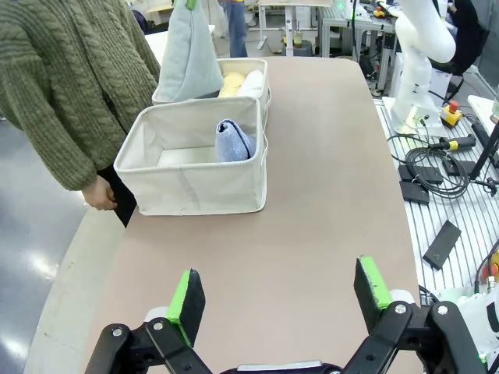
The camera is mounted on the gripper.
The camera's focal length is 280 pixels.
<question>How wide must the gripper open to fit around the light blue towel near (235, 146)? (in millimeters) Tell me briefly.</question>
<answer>Probably around 66 millimeters.</answer>
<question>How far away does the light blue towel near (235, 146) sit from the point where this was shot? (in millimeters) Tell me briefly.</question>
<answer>Maybe 487 millimeters.</answer>
